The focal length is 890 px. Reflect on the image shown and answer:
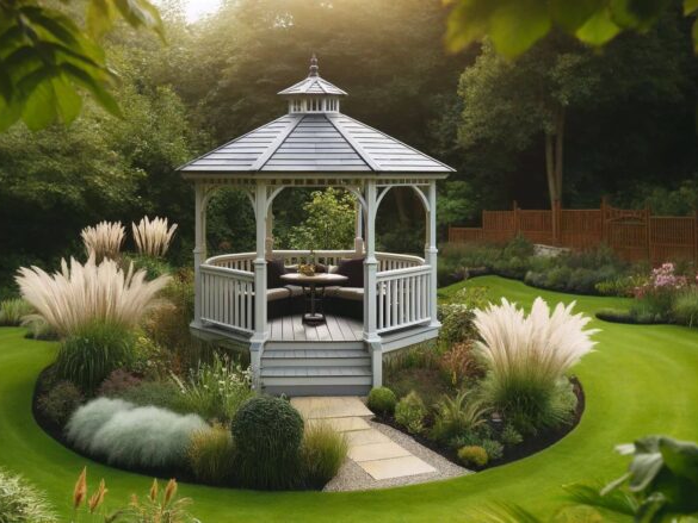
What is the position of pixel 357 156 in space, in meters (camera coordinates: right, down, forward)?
(0.11, -1.40, 11.87)

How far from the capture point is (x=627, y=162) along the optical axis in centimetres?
2850

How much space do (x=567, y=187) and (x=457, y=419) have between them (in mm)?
19807

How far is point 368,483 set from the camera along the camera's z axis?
827 cm

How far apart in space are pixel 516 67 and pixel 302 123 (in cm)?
1315

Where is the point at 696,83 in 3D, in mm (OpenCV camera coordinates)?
(10320, -5290, 26899)

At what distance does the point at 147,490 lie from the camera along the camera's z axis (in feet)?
26.6

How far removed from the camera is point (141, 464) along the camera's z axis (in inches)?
338

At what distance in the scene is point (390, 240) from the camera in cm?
2712

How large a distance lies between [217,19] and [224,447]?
29014 mm

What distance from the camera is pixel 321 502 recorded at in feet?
25.7

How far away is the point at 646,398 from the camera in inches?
427

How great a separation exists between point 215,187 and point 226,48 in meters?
19.2

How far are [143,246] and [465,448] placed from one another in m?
10.1

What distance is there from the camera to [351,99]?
2965 centimetres

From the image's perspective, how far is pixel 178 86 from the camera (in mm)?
31968

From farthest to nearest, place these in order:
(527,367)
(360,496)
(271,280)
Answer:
1. (271,280)
2. (527,367)
3. (360,496)

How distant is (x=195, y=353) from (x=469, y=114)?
15963 millimetres

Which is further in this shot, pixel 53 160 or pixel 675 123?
pixel 675 123

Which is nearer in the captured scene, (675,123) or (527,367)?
(527,367)

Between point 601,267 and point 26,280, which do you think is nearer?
point 26,280

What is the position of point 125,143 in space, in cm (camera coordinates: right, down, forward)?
(-534, -283, 2110)

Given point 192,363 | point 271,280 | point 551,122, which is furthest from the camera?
point 551,122
